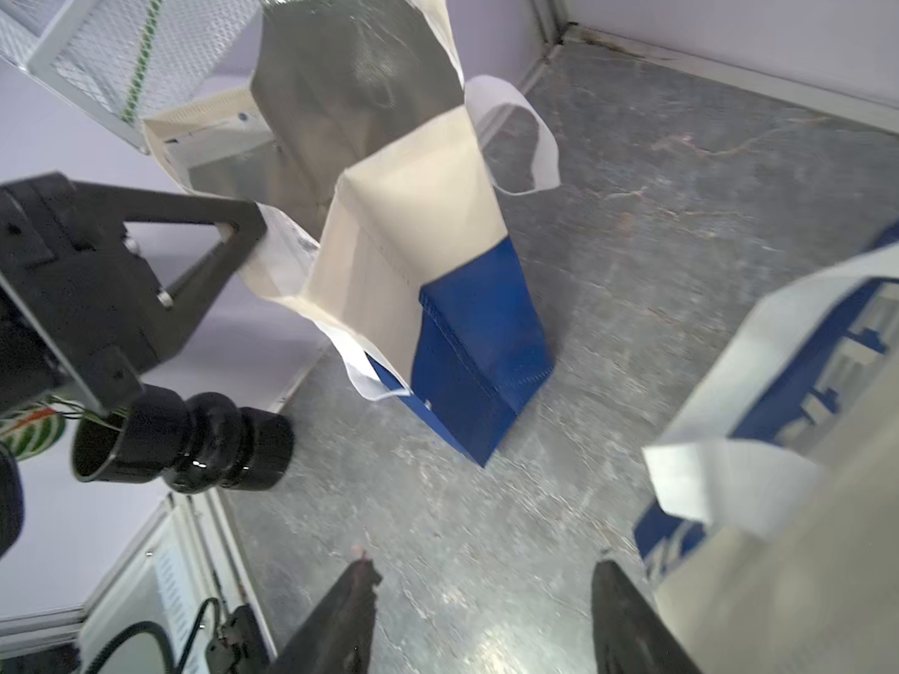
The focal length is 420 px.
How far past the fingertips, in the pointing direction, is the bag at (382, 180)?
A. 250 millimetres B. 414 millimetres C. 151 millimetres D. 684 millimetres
C
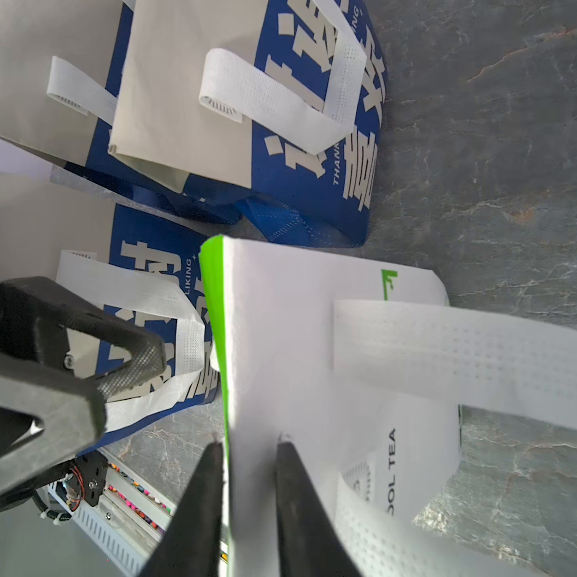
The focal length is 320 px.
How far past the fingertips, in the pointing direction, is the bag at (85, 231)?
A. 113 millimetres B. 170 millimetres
B
